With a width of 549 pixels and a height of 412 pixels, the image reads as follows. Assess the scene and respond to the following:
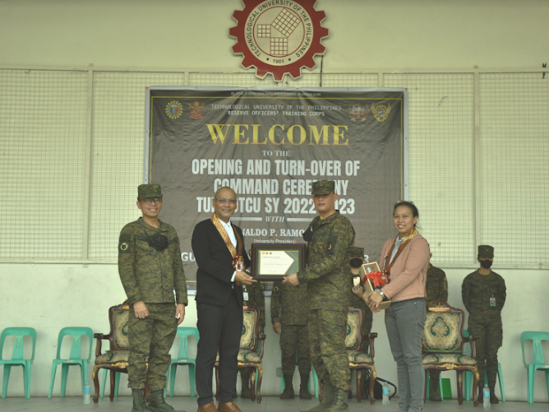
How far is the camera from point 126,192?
6.99 meters

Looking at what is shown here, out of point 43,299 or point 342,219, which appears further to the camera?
point 43,299

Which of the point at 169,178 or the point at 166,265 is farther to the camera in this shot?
the point at 169,178

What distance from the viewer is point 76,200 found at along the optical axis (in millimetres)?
6950

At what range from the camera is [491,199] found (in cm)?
703

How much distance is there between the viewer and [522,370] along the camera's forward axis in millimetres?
6793

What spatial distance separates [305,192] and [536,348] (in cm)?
315

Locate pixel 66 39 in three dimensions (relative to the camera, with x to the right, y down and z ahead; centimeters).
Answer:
(-256, -204, 713)

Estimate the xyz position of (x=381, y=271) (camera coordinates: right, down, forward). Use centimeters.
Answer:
(80, 49, 437)

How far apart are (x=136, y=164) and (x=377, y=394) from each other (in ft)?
12.6

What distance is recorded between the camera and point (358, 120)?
23.0ft

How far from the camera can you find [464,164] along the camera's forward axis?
23.3ft

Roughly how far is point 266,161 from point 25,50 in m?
3.26

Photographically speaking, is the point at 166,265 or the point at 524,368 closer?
the point at 166,265

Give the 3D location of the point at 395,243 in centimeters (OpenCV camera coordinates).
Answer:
(93, 29, 451)

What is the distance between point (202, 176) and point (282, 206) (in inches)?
39.9

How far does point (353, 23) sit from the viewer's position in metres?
7.18

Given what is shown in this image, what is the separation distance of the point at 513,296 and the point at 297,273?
3.68m

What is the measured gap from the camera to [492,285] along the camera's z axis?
6.52m

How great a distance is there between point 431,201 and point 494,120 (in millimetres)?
1263

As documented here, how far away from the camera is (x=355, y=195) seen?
22.8 ft
